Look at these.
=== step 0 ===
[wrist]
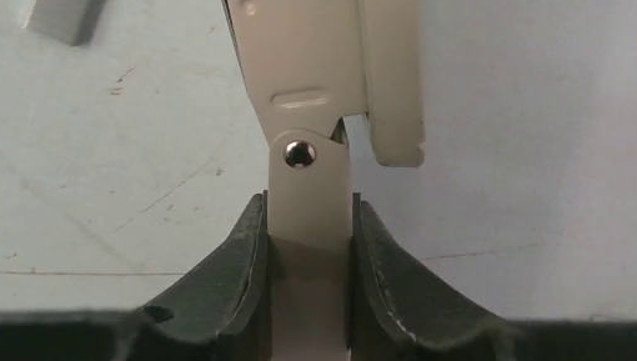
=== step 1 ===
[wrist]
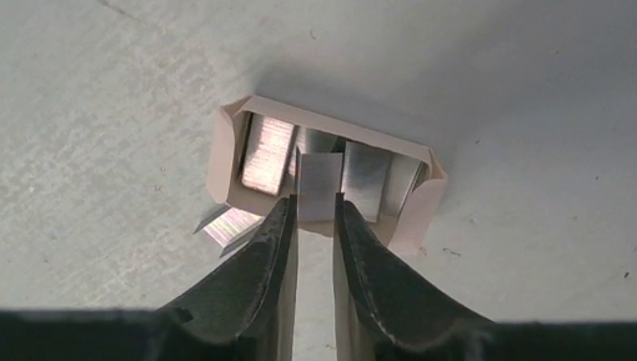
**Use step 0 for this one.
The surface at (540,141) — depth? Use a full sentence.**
The surface at (540,141) lies at roughly 20.0 cm from the camera.

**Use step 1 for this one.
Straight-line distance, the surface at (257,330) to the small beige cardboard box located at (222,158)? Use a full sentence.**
The Euclidean distance from the surface at (257,330) to the small beige cardboard box located at (222,158) measures 9.4 cm.

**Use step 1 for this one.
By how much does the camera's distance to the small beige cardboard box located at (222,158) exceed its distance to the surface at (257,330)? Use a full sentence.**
The front-to-back separation from the surface at (257,330) back to the small beige cardboard box located at (222,158) is 8.9 cm.

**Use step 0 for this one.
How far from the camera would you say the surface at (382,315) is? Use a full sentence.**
Looking through the camera, the surface at (382,315) is about 7.9 cm away.

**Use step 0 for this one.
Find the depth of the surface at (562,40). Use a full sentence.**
Measured from the camera, the surface at (562,40) is 19.2 cm away.

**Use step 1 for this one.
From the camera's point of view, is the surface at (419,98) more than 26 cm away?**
No

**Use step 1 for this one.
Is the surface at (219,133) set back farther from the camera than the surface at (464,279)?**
No

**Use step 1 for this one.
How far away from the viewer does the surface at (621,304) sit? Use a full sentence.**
The distance from the camera to the surface at (621,304) is 17.0 cm.

